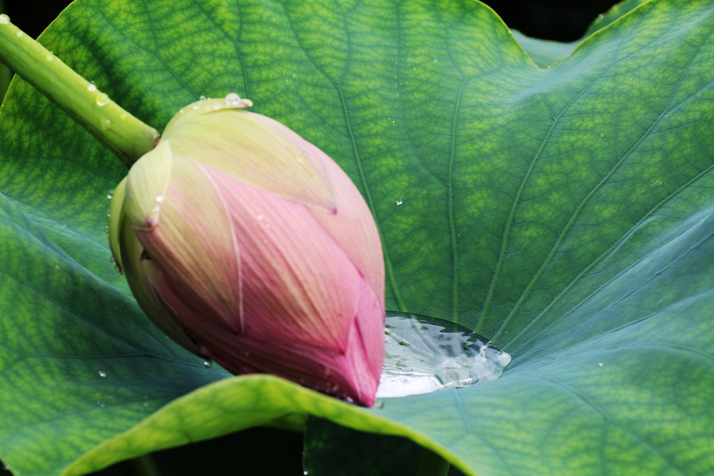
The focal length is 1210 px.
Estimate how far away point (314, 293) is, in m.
0.38
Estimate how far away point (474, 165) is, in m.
0.58
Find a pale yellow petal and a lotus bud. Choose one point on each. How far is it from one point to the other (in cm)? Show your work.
Pale yellow petal: pixel (255, 154), depth ~ 39.6 cm
Lotus bud: pixel (255, 250), depth ~ 38.1 cm
Gap in the image plane ~ 3.1 cm
Depth gap = 39.6 - 38.1 = 1.5 cm
Straight-line distance = sqrt(gap in the image plane**2 + depth gap**2) = sqrt(3.1**2 + 1.5**2) = 3.4 cm
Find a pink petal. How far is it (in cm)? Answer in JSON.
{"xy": [289, 269], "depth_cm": 38.2}
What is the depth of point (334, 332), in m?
0.39
